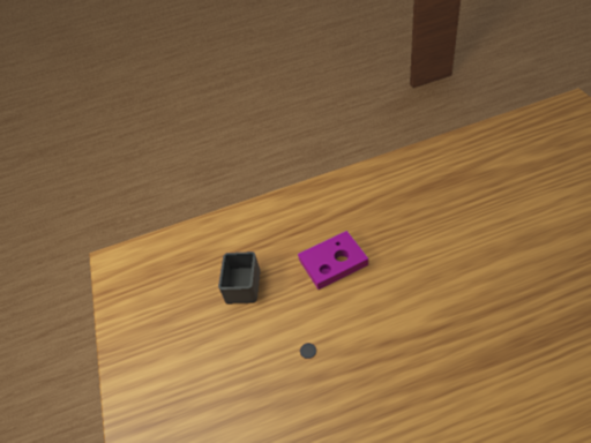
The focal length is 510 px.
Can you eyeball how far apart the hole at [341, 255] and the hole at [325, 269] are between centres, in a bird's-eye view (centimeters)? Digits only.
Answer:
4
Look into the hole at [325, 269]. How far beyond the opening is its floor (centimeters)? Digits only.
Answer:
1
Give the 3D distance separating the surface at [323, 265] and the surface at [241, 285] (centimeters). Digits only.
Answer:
13
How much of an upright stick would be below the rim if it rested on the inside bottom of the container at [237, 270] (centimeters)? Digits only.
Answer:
4
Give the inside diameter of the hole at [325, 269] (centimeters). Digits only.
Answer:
2
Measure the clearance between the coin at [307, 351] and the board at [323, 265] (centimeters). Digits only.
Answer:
9
